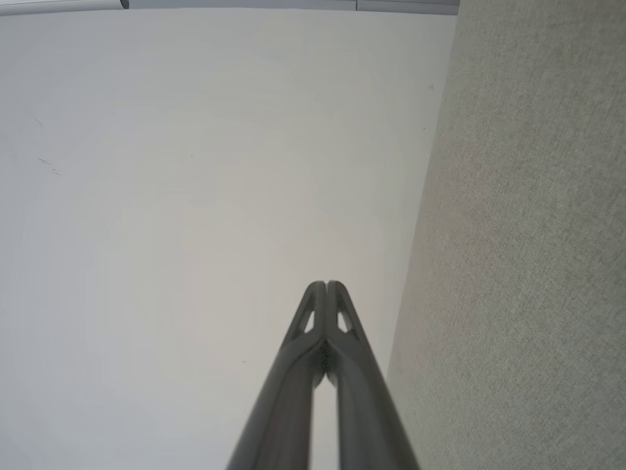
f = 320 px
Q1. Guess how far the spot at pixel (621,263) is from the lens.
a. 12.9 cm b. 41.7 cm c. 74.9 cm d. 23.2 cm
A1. a

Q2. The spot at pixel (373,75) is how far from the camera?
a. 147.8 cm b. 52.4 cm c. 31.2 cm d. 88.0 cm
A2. b

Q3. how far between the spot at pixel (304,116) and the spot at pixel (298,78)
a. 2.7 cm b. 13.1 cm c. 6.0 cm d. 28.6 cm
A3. c

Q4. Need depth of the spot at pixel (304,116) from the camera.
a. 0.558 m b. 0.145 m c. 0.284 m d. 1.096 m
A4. a

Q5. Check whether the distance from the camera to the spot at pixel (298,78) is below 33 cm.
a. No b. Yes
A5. a

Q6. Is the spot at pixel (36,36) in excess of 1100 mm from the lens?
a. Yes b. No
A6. b

